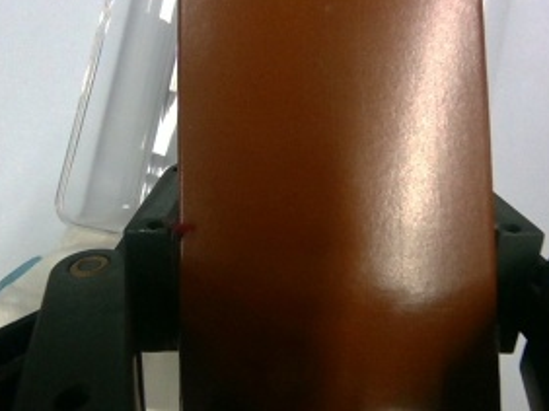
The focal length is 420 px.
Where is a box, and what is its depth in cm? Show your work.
Pixel: (333, 166)
Edges: (183, 177), (491, 177)
Span in the image = 491 - 183 = 308 px
True span ≈ 5.4 cm
Depth = focal length × true span / span in the image = 420 × 5.4 / 308 = 7.4 cm
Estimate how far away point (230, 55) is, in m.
0.076
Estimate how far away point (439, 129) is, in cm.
7.4
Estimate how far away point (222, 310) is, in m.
0.073
